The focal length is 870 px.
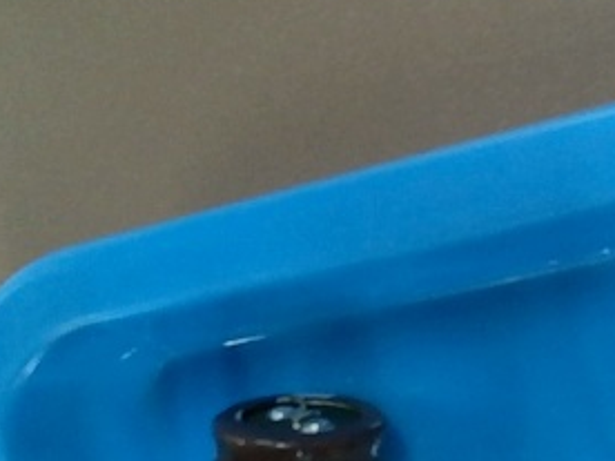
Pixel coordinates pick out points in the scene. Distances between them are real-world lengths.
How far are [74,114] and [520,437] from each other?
0.364 ft

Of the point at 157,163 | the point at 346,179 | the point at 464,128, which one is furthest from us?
the point at 157,163

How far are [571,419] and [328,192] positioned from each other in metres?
0.060

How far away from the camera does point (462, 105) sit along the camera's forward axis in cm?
15.5

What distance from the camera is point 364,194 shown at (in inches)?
5.10

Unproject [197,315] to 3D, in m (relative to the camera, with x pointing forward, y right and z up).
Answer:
(0.149, -0.018, -0.014)

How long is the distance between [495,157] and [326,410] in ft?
0.199

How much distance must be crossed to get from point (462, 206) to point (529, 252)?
0.027m

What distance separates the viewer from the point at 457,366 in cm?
15.5

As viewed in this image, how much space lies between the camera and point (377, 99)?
0.529 ft

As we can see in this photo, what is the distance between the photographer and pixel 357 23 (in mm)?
162

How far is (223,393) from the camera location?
172 mm

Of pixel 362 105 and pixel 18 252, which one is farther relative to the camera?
pixel 18 252

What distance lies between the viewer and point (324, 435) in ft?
0.472

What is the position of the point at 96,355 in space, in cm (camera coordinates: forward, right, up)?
(15.9, -3.6, -2.2)

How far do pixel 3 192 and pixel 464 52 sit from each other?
104mm

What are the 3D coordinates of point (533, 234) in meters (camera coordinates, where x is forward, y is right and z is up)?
(0.122, 0.033, -0.001)

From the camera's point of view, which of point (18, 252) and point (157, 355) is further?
point (18, 252)

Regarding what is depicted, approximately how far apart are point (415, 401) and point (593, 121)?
0.221 feet

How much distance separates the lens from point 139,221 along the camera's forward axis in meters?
0.184

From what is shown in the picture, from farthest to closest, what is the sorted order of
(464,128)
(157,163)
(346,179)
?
(157,163), (464,128), (346,179)

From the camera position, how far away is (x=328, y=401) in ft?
0.527

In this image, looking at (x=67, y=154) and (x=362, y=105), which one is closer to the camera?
(x=362, y=105)
